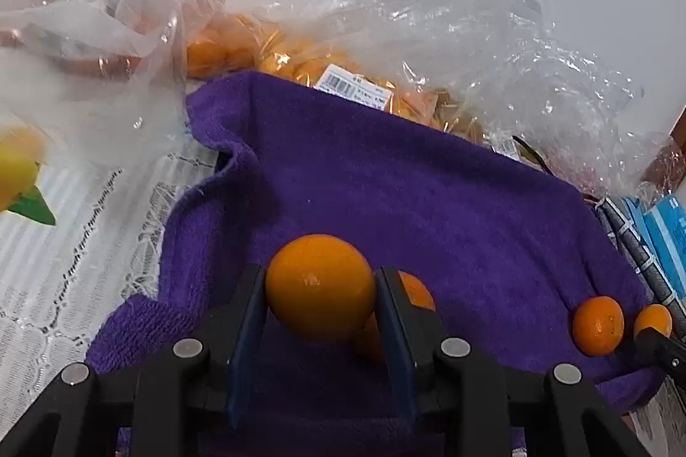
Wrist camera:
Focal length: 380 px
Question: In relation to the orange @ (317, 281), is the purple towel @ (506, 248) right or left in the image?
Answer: right

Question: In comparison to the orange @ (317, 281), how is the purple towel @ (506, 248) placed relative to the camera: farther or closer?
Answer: farther

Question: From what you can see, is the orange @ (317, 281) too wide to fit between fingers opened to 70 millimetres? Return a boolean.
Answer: false

